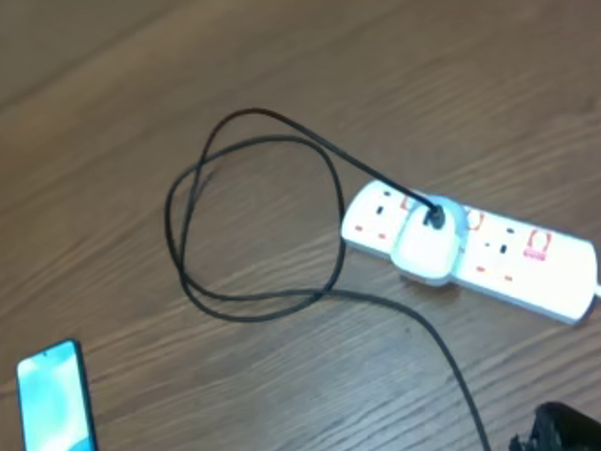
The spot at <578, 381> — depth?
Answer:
46.9 cm.
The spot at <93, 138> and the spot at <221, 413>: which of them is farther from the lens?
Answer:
The spot at <93, 138>.
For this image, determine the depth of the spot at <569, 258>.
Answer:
48.0 cm.
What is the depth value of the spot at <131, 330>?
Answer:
58.0 cm.
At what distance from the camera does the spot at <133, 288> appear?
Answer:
59.8 cm.
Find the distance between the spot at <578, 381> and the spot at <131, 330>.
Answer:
39.7 cm.
